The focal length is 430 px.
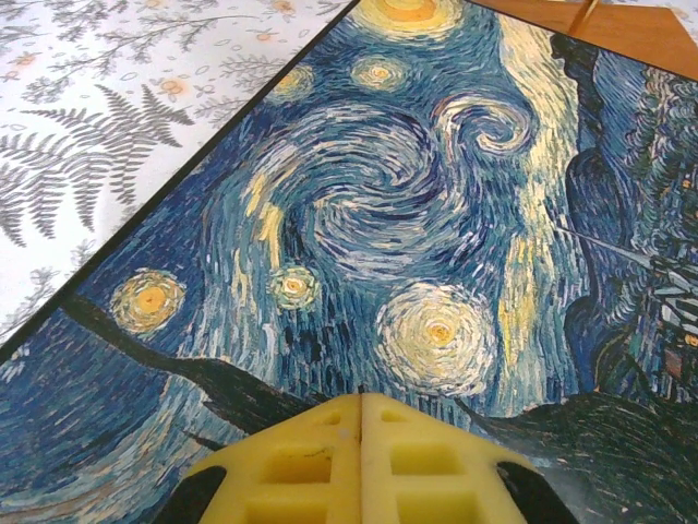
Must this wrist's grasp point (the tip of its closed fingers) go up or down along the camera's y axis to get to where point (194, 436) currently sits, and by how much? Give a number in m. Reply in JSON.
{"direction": "down", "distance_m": 0.034}

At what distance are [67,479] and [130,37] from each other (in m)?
0.274

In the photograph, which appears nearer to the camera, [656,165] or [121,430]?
[121,430]

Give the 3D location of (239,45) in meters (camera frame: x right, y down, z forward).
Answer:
(-0.079, -0.152, 0.295)

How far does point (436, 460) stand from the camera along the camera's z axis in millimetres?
73

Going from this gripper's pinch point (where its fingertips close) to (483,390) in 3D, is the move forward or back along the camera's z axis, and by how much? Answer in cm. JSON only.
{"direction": "forward", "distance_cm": 9.3}

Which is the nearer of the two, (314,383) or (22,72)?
(314,383)

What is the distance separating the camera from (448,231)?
0.749ft

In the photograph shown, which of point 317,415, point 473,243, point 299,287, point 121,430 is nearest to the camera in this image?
point 317,415

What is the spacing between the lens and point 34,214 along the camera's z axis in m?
0.213

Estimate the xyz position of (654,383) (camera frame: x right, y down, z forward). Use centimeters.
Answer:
(13.9, 5.6, 19.4)

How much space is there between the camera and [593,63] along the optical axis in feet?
0.990

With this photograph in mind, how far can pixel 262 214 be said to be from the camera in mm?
223

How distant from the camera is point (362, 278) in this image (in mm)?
209

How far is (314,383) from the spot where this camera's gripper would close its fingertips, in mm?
91

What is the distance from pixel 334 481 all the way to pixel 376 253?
16.1 cm

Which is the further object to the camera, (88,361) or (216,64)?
(216,64)

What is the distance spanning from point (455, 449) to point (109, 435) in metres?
0.152

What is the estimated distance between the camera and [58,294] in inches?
7.57

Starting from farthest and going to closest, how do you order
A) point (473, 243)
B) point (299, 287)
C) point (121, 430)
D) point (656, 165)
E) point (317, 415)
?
point (656, 165)
point (473, 243)
point (299, 287)
point (121, 430)
point (317, 415)

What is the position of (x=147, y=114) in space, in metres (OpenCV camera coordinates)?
(-0.124, -0.090, 0.254)

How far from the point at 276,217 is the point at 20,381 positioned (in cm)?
13.1

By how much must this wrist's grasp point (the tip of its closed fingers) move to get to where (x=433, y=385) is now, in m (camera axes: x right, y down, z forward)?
(0.034, 0.020, 0.092)

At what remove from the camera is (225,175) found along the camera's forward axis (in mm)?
235

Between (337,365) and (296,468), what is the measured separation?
11.3 cm

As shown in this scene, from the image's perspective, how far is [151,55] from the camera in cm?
28.2

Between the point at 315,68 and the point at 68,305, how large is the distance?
207 millimetres
